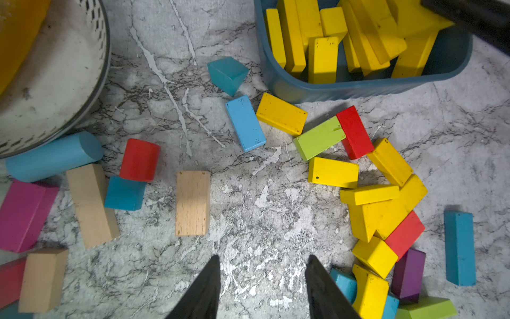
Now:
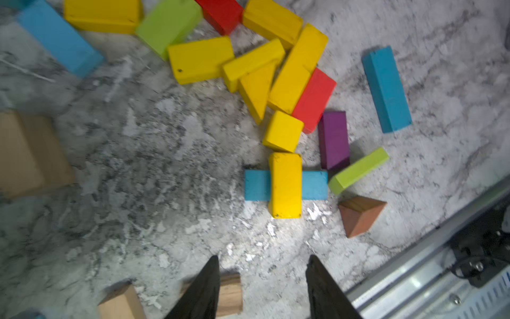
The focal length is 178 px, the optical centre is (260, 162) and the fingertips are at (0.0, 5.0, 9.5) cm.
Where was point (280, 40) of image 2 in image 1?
[396, 183]
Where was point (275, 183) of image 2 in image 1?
[364, 300]
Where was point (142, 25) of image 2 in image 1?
[303, 135]
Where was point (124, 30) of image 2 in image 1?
[287, 131]
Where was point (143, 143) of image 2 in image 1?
[265, 216]
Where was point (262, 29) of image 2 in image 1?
[382, 166]
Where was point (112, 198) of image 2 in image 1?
[227, 251]
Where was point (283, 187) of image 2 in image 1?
[369, 307]
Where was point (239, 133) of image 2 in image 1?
[337, 236]
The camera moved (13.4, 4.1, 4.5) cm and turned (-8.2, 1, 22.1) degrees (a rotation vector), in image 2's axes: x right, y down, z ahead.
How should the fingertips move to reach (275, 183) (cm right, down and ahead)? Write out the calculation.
In image 1: (364, 300)
Lens distortion: small
Corrected for the turn = (364, 300) rotated by (8.2, -1, -22.1) degrees = (388, 220)
Disparity in x = 388 - 275 = 113 px
Pixels from centre = 388 - 260 = 128 px
Depth = (focal length * move right - pixels from centre * move ahead) / disparity = (178 * 13.4 - 128 * 4.5) / 113 = (2385.2 - 576) / 113 = 1809.2 / 113 = 16.0 cm
Right of the camera = (x - centre x) * depth / focal length = (275 - 260) * 16.0 / 178 = 1.3 cm
Down from the camera = (y - centre y) * depth / focal length = (183 - 162) * 16.0 / 178 = 1.9 cm
Offset = (right, down, depth) - fingertips = (1.3, 1.9, 16.0) - (0.0, 5.0, 9.5) = (1.3, -3.1, 6.5) cm
Is that point where the fingertips would close? no
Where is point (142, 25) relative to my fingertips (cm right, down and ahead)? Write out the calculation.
In image 1: (303, 135)
Lens distortion: small
Corrected for the turn = (303, 135) rotated by (8.2, -1, -22.1) degrees = (283, 95)
Disparity in x = 283 - 142 = 141 px
Pixels from centre = 283 - 260 = 23 px
Depth = (focal length * move right - pixels from centre * move ahead) / disparity = (178 * 13.4 - 23 * 4.5) / 141 = (2385.2 - 103.5) / 141 = 2281.7 / 141 = 16.2 cm
Right of the camera: about -10.8 cm
Down from the camera: about -11.7 cm
Offset = (right, down, depth) - fingertips = (-10.8, -11.7, 16.2) - (0.0, 5.0, 9.5) = (-10.8, -16.7, 6.7) cm
Is that point where the fingertips would close? no
